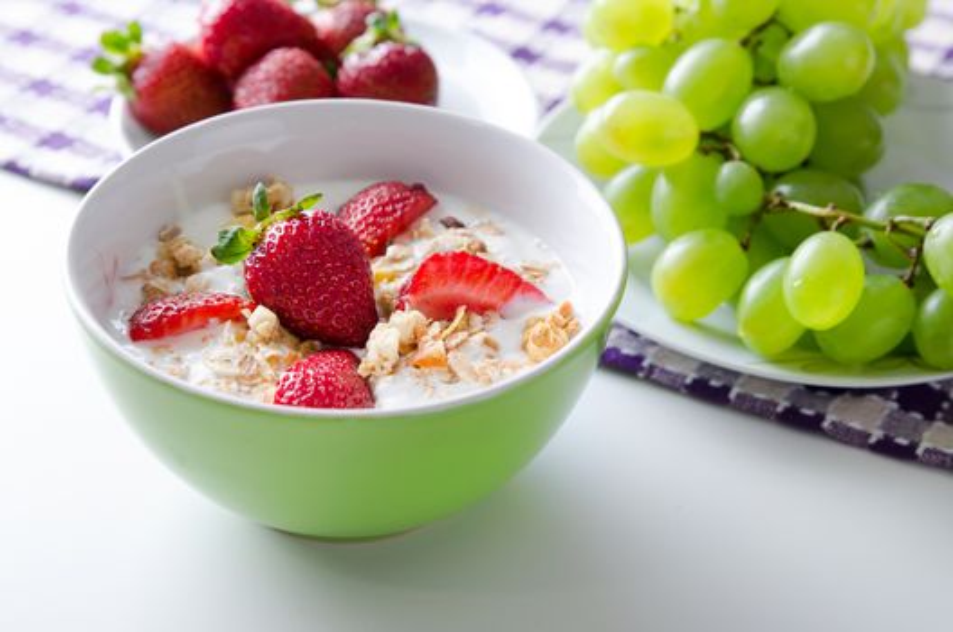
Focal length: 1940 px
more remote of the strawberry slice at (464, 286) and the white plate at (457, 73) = the white plate
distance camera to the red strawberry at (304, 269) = 47.0 cm
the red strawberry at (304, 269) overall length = 4.4 cm
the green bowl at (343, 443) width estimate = 12.7 cm
